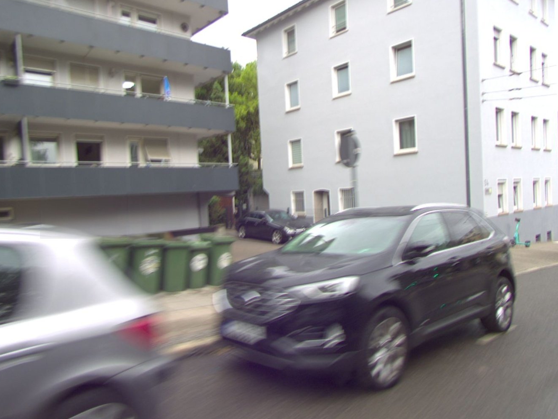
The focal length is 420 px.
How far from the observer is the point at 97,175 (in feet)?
51.1

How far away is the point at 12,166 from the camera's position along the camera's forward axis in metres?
13.6

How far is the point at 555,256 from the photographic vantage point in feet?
52.5

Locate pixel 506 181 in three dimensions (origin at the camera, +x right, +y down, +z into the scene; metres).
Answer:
(10.05, -1.17, 19.22)

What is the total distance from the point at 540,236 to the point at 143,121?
66.5 feet

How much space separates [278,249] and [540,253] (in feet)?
49.1

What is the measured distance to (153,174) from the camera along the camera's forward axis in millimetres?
17187

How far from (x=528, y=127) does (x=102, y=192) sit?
1956cm

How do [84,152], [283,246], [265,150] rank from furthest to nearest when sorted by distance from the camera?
[265,150] → [84,152] → [283,246]

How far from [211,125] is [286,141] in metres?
7.25

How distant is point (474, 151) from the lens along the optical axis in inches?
695

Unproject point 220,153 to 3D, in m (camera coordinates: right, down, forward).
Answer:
(-4.67, -4.20, 32.67)

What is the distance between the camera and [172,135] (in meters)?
19.4

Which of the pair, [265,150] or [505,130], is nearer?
[505,130]

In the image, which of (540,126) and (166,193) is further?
(540,126)

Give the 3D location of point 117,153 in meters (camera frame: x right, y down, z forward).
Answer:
(-6.97, -2.31, 17.56)

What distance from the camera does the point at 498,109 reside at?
60.1 feet

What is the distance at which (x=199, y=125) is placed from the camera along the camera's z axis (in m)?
18.7

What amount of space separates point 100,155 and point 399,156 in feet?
44.2

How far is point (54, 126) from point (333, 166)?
13.8 meters

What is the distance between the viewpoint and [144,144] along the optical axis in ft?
60.4

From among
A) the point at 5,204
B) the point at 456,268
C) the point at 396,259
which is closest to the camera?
the point at 396,259
